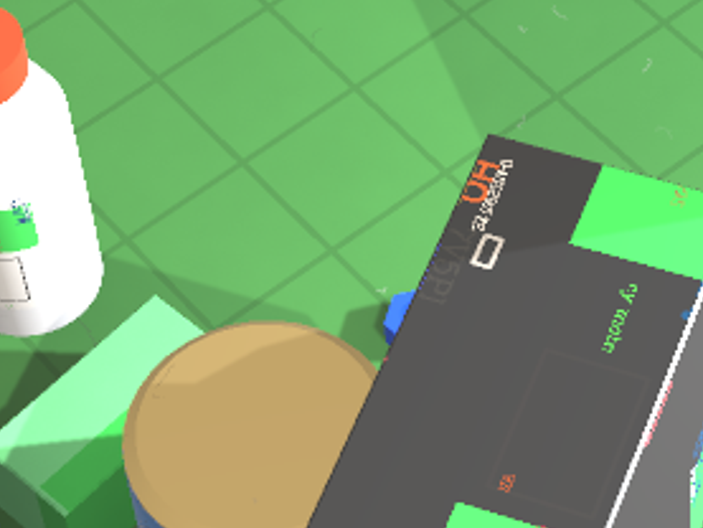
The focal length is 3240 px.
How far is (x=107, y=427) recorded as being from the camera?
0.96 m

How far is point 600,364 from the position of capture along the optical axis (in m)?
0.65

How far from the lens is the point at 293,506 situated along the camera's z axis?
33.41 inches

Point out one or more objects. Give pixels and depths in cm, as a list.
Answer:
- bottle (3, 176): 95.5 cm
- box (77, 440): 95.5 cm

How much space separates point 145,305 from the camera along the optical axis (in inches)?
38.66
